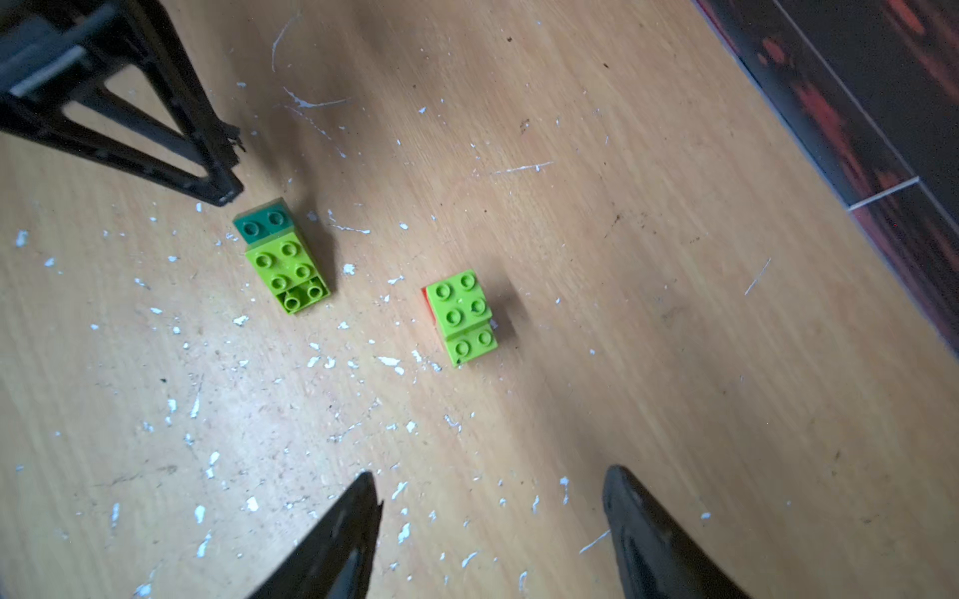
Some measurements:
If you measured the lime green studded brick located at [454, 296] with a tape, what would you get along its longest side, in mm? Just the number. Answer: 52
